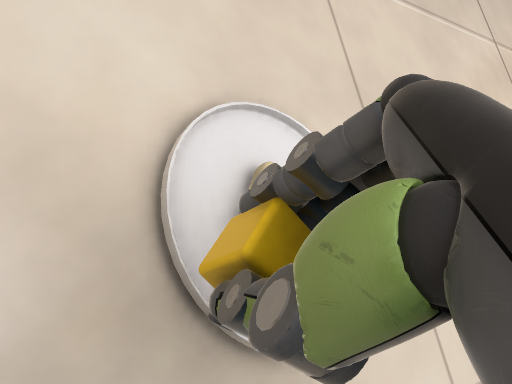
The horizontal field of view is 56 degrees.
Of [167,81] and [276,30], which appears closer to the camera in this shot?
[167,81]

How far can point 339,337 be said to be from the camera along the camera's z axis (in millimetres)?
99

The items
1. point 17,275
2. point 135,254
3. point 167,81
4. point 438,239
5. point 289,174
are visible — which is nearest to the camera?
point 438,239

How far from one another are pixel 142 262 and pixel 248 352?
7.7cm

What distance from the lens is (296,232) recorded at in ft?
0.555

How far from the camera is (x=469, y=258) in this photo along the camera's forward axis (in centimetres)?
7.4

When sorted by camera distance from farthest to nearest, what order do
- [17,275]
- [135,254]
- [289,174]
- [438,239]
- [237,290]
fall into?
[135,254], [17,275], [289,174], [237,290], [438,239]

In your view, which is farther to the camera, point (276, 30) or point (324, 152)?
point (276, 30)

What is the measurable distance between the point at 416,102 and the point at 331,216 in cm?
3.7

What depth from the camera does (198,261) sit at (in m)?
0.258

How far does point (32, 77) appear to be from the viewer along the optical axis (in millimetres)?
239

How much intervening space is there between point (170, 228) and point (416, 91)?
156 millimetres

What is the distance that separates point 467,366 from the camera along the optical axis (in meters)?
0.385

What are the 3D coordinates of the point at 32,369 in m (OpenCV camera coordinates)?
(-0.090, 0.072, 0.195)

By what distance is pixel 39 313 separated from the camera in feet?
0.668

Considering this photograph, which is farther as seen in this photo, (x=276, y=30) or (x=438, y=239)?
(x=276, y=30)

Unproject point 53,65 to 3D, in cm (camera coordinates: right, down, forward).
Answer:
(-10.4, -6.5, 24.9)

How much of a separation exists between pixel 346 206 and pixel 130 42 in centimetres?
22.8

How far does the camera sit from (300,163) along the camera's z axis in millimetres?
157

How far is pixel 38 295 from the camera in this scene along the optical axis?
0.206 meters

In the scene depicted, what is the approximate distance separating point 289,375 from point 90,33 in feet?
0.730

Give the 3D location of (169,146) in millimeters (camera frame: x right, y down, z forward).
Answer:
(-50, -26, 277)
